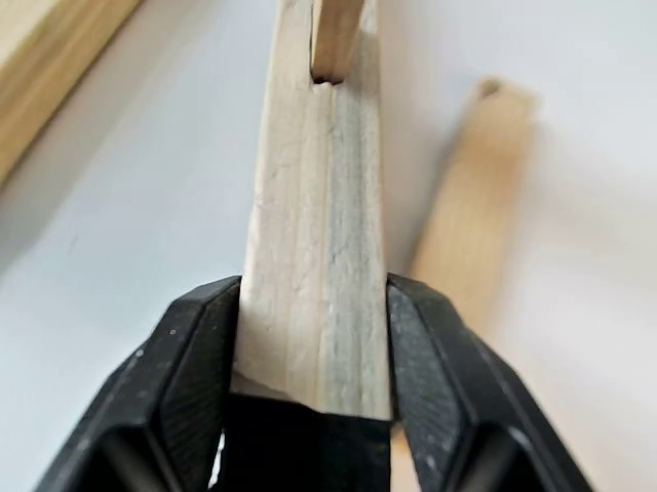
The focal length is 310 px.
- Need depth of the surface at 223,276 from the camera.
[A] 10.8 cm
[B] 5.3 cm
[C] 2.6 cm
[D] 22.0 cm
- [A] 10.8 cm
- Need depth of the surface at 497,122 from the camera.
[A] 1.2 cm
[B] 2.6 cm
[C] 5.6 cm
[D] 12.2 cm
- [D] 12.2 cm
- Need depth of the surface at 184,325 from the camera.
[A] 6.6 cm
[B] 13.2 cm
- [A] 6.6 cm
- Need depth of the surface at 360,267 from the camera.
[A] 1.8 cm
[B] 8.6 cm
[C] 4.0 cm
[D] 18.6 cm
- [B] 8.6 cm
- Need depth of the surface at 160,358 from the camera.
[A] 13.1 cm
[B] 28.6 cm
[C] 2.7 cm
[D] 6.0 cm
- [D] 6.0 cm
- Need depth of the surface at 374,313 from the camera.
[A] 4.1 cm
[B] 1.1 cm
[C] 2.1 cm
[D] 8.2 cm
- [D] 8.2 cm
